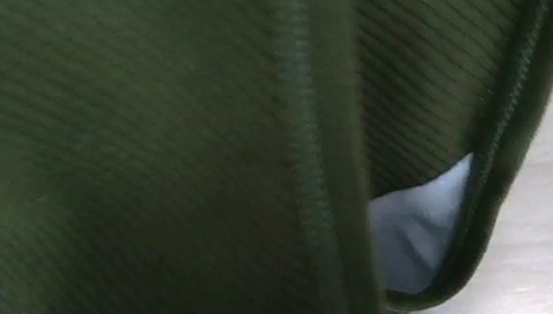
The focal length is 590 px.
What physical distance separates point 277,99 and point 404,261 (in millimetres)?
52

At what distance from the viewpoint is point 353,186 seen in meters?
0.098

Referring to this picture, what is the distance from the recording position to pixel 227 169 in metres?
0.098

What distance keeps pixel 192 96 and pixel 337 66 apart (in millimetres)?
22

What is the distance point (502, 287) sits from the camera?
0.138 m

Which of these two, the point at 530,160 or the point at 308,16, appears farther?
the point at 530,160

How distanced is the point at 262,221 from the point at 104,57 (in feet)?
0.122

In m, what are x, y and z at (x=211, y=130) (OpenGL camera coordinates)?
(-0.010, 0.004, -0.094)

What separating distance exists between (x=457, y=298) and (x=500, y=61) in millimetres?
70

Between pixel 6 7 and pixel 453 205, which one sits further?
pixel 453 205

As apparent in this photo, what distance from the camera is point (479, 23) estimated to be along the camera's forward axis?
8.8cm

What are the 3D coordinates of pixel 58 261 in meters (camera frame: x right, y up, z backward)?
(-0.039, -0.019, -0.106)

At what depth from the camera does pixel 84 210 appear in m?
0.101

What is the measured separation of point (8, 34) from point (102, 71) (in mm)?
13

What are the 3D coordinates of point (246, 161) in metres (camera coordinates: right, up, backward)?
(-0.005, -0.001, -0.097)

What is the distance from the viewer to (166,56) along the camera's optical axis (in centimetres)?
8.8

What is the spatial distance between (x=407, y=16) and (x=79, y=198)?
0.199ft

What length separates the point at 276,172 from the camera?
0.098 metres

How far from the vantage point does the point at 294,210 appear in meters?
0.101

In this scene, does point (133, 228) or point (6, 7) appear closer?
point (6, 7)

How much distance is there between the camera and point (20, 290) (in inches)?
4.25
